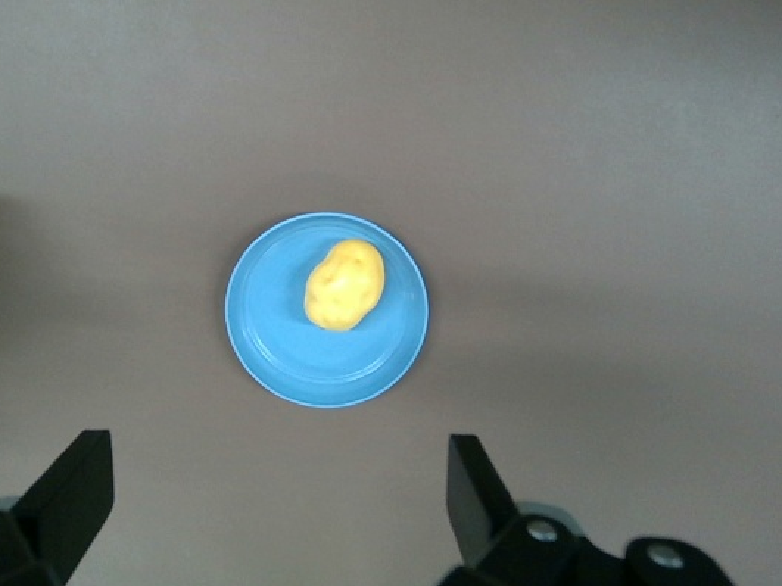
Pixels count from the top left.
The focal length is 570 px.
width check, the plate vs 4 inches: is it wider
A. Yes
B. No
A
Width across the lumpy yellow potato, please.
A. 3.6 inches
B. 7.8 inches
A
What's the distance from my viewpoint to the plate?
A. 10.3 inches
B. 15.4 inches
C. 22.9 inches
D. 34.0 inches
C
